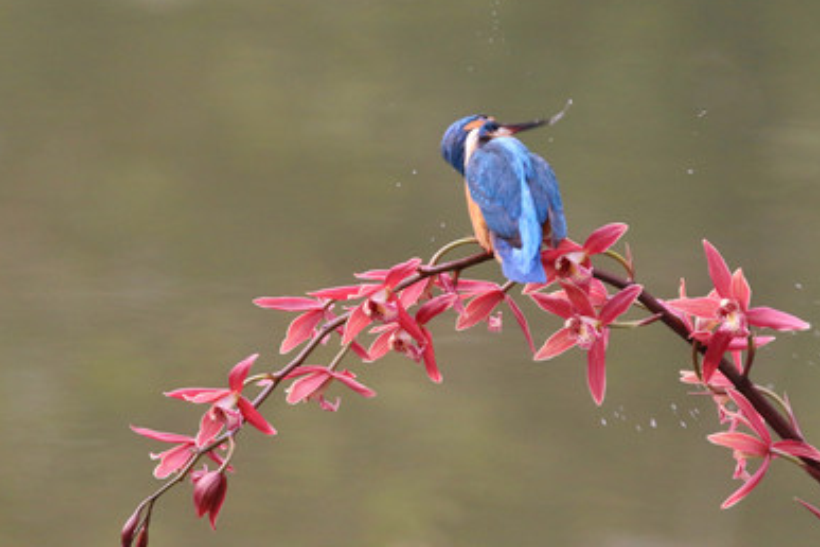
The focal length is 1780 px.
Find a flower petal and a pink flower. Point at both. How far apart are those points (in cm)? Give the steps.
Flower petal: pixel (598, 369), depth: about 105.4 cm
Pink flower: pixel (727, 312), depth: about 102.4 cm
Offset in the image plane: about 8.1 cm
Depth offset = 105.4 - 102.4 = 3.0 cm
Distance = sqrt(offset in the image plane^2 + depth offset^2) = sqrt(8.1^2 + 3.0^2) = 8.6 cm
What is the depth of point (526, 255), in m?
0.997
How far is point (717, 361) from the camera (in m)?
1.005
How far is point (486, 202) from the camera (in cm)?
101.6
